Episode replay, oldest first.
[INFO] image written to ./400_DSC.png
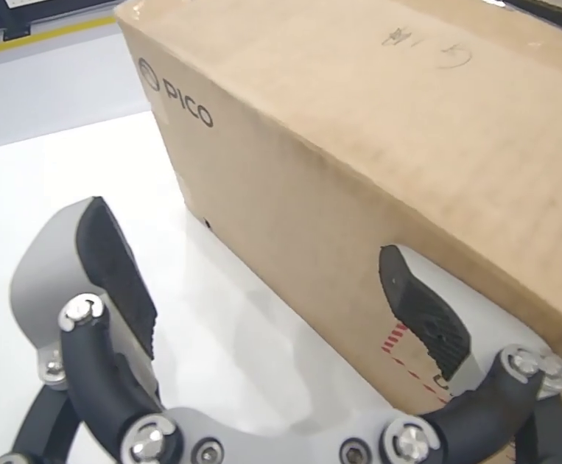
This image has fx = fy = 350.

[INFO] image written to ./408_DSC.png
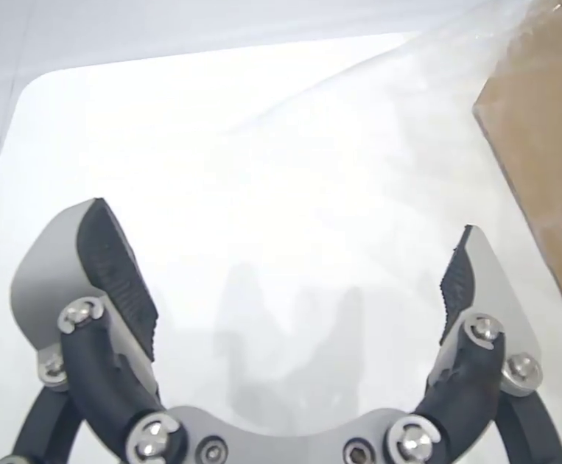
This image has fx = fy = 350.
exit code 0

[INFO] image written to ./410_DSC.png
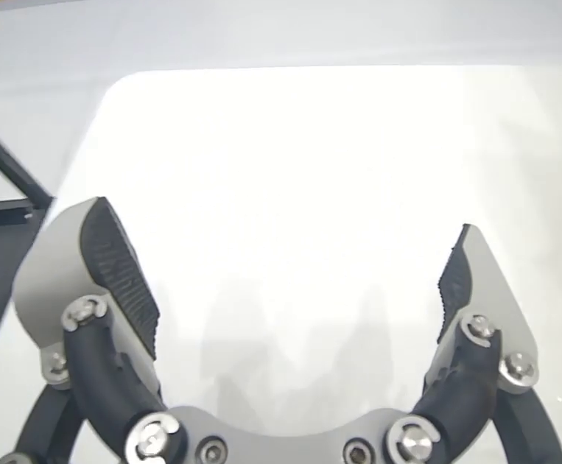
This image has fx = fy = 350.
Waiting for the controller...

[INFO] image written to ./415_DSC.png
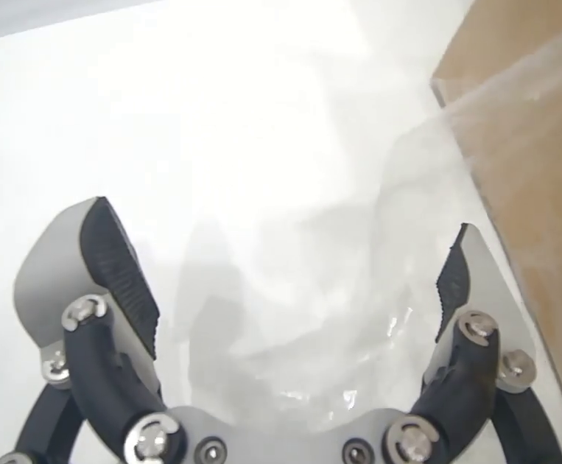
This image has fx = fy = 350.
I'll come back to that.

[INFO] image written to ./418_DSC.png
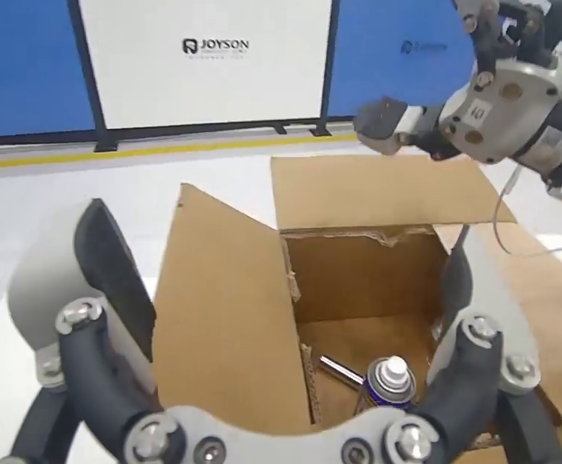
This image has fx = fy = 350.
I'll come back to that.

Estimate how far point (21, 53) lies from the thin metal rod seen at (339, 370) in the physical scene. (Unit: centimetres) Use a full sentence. The thin metal rod seen at (339, 370) and point (21, 53) sit about 229 cm from each other.
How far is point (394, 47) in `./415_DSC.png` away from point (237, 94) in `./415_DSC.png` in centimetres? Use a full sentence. Going straight from point (394, 47) in `./415_DSC.png` to point (237, 94) in `./415_DSC.png` covers 11 cm.
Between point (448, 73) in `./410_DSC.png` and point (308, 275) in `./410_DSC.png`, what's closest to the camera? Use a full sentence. Out of point (448, 73) in `./410_DSC.png` and point (308, 275) in `./410_DSC.png`, closest to the camera is point (308, 275) in `./410_DSC.png`.
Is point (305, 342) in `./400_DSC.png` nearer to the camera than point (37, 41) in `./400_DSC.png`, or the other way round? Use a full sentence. Checking point (37, 41) in `./400_DSC.png` against point (305, 342) in `./400_DSC.png`, the one with less depth is point (305, 342) in `./400_DSC.png`.
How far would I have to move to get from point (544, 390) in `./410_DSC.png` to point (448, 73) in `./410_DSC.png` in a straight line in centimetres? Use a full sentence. The straight-line distance between point (544, 390) in `./410_DSC.png` and point (448, 73) in `./410_DSC.png` is 24 cm.
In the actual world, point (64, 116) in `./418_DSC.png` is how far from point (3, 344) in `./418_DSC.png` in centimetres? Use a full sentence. The estimated distance from point (3, 344) in `./418_DSC.png` to point (64, 116) in `./418_DSC.png` is 205 cm.
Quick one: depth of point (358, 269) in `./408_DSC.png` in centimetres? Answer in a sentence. The camera's distance to point (358, 269) in `./408_DSC.png` comes out to 22 cm.
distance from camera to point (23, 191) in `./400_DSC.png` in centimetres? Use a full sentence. In camera coordinates, point (23, 191) in `./400_DSC.png` has a depth of 32 cm.
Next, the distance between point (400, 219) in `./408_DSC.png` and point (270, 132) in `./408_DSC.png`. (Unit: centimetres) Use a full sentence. As the crow flies, point (400, 219) in `./408_DSC.png` to point (270, 132) in `./408_DSC.png` is 12 cm.
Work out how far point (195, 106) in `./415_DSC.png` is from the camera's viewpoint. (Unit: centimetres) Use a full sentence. The z-distance from the camera to point (195, 106) in `./415_DSC.png` is 20 cm.
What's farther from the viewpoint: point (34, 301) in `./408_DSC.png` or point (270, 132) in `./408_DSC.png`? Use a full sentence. Of point (34, 301) in `./408_DSC.png` and point (270, 132) in `./408_DSC.png`, the one with the larger depth is point (270, 132) in `./408_DSC.png`.
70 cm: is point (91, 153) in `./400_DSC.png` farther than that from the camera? no
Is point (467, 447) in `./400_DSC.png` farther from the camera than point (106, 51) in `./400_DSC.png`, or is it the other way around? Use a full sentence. Of the pair point (467, 447) in `./400_DSC.png` and point (106, 51) in `./400_DSC.png`, the one farther out is point (106, 51) in `./400_DSC.png`.
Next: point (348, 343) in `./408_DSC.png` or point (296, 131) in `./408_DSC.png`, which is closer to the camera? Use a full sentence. Between point (348, 343) in `./408_DSC.png` and point (296, 131) in `./408_DSC.png`, the lens is nearest to point (348, 343) in `./408_DSC.png`.
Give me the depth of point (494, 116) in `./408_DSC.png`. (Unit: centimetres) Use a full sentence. From where the picture was taken, point (494, 116) in `./408_DSC.png` is about 26 cm away.
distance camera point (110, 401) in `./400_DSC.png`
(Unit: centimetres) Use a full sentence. The z-distance from the camera to point (110, 401) in `./400_DSC.png` is 7 cm.
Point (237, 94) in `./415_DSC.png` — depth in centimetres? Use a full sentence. The photo places point (237, 94) in `./415_DSC.png` at a depth of 20 cm.
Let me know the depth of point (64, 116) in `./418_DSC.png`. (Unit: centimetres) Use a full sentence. The distance from the camera to point (64, 116) in `./418_DSC.png` is 205 cm.
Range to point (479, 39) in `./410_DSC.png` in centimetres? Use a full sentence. The distance from the camera to point (479, 39) in `./410_DSC.png` is 132 cm.
